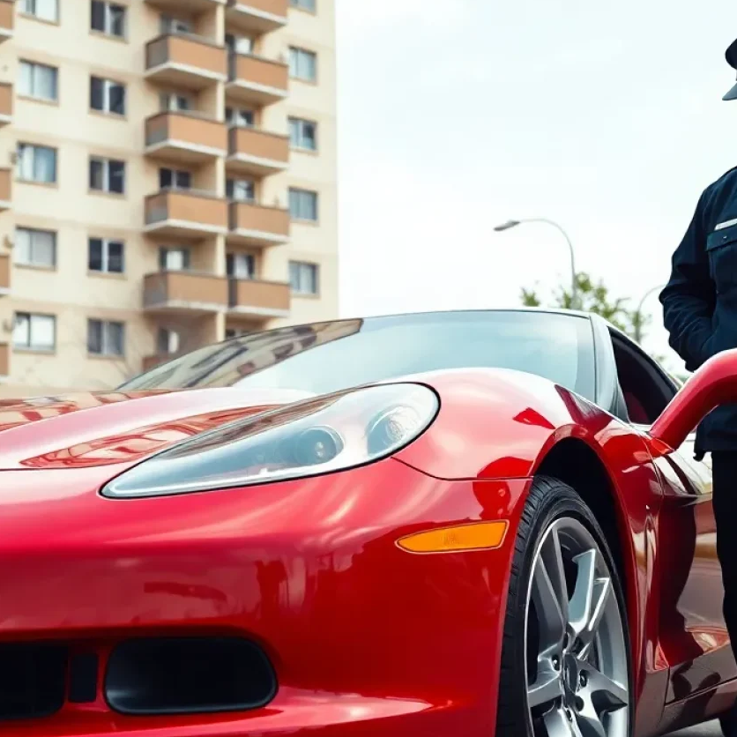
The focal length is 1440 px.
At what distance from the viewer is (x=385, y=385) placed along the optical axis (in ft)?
8.89

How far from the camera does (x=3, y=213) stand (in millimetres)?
33630

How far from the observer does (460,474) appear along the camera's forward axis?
2488 millimetres

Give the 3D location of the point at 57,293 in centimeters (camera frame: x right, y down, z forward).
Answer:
(-746, -181, 3450)

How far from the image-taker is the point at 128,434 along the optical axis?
281 cm

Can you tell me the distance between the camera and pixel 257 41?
39.9 metres

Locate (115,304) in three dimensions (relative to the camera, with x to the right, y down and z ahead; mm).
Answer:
(-6264, -1580, 35555)

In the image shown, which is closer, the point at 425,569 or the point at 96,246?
the point at 425,569

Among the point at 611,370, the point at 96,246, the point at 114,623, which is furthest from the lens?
the point at 96,246

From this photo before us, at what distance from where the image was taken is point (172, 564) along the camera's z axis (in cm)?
223

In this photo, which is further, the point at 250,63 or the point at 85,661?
the point at 250,63

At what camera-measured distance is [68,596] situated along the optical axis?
87.4 inches

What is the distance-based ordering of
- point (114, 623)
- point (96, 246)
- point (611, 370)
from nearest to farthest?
point (114, 623) → point (611, 370) → point (96, 246)

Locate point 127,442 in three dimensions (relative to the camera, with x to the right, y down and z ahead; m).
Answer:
(-0.45, 0.14, 2.70)

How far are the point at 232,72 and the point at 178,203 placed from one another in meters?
4.54

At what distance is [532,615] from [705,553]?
1.18 meters

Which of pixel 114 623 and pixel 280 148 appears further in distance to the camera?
pixel 280 148

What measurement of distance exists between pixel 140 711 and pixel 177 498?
344mm

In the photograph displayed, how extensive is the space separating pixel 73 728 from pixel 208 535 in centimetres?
38

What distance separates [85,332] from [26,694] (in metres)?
33.1

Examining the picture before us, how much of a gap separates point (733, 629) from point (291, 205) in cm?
3719

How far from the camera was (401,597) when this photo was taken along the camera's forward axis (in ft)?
7.59

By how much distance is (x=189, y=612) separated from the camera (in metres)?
2.23
